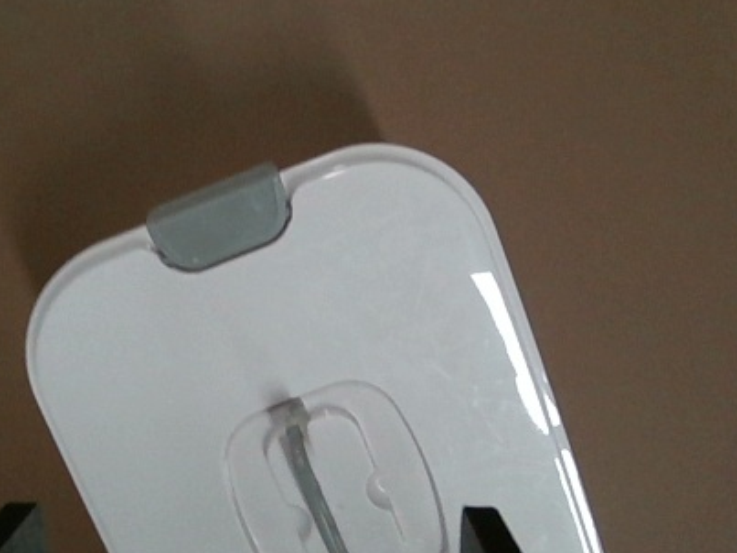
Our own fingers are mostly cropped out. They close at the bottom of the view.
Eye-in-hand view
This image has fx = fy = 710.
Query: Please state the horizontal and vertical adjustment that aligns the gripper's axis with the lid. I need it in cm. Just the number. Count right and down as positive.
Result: [+0.4, -0.2]
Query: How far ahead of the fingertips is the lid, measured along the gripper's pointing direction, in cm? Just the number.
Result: 17.9
